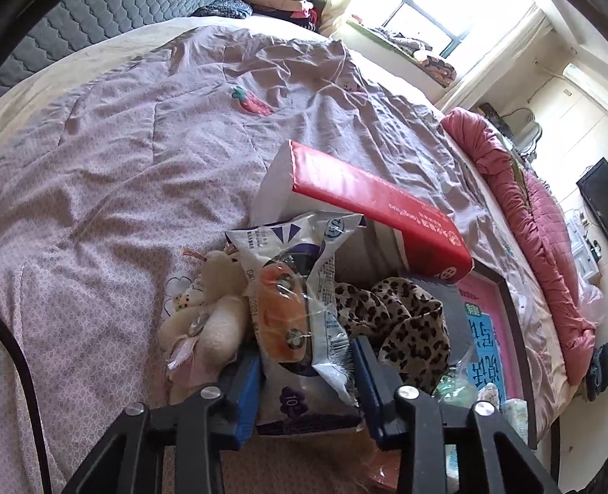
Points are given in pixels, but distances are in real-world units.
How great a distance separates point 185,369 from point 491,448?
0.371 feet

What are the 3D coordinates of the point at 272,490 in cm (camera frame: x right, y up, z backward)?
(-1.9, -13.6, -9.9)

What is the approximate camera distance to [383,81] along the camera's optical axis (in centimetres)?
88.9

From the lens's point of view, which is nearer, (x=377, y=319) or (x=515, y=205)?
(x=377, y=319)

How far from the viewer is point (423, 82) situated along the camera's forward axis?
2.320m

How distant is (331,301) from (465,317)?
0.454ft

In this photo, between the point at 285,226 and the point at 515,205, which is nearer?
the point at 285,226

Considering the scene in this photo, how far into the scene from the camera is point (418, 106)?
2.318ft

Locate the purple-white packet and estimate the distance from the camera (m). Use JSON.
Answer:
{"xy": [300, 326], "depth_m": 0.104}

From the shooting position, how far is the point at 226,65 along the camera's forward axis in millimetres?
370

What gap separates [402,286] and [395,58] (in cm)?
302.8

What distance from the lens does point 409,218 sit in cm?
17.7

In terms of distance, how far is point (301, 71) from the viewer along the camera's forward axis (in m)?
0.442

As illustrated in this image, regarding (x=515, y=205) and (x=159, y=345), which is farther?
(x=515, y=205)

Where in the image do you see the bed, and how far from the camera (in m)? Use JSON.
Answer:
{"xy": [100, 182], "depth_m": 0.159}

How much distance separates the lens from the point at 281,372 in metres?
0.096

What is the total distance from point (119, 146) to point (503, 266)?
0.685 metres

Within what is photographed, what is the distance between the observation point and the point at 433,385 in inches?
4.68

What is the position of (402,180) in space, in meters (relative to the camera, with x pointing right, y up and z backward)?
(0.161, 0.114, -0.404)
